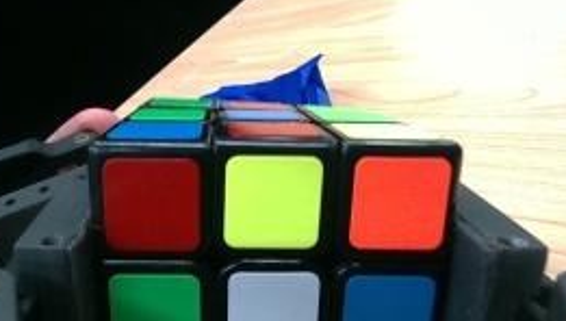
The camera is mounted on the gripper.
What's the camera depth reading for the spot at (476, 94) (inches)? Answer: 12
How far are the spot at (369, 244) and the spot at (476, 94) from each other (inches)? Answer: 10
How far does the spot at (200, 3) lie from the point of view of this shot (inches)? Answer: 54
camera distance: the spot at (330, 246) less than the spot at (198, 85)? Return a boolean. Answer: True
